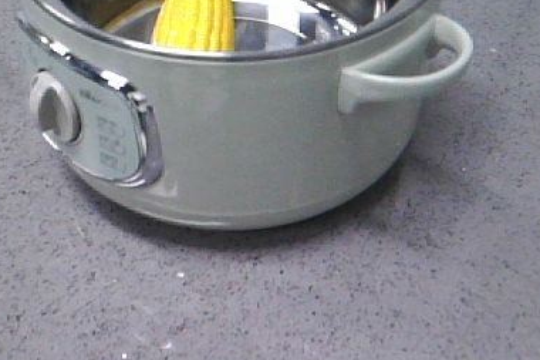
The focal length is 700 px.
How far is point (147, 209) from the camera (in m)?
0.40
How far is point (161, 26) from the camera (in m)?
0.42
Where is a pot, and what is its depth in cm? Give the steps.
Location: (263, 133)
Edge pixels: (30, 84), (448, 84)
Apparent span = 448 − 30 = 418 px
Physical span ≈ 20.8 cm
Depth = focal length × physical span / apparent span = 700 × 20.8 / 418 = 34.8 cm
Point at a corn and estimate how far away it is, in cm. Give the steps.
Location: (198, 10)
Edge pixels: (164, 4), (232, 4)
Apparent span = 232 − 164 = 68 px
Physical span ≈ 4.2 cm
Depth = focal length × physical span / apparent span = 700 × 4.2 / 68 = 43.2 cm
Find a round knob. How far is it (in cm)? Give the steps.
Location: (51, 104)
Edge pixels: (38, 72), (68, 143)
Apparent span = √((68 − 38)² + (143 − 72)²) = 77 px
Physical span ≈ 3.9 cm
Depth = focal length × physical span / apparent span = 700 × 3.9 / 77 = 35.5 cm
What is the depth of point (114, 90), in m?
0.34
